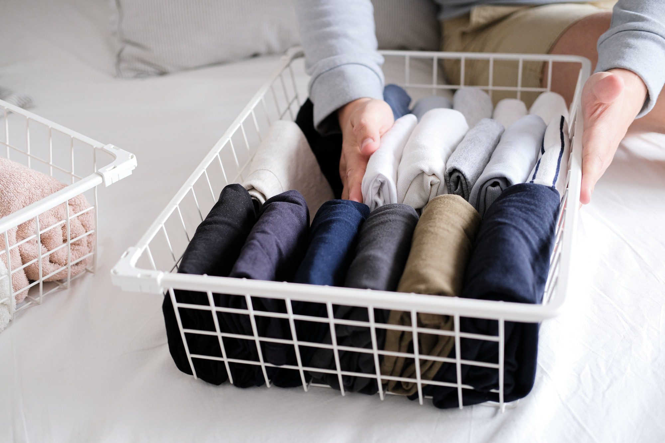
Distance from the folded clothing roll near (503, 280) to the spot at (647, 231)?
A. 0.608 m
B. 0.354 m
B
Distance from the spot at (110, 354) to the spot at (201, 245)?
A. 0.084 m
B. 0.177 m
B
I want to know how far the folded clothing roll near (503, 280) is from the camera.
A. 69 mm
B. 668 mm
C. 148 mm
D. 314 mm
B
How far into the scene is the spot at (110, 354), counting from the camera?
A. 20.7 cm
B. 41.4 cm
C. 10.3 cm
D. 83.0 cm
D
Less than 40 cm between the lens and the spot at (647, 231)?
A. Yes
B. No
B
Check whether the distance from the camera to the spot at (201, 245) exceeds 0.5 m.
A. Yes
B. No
A
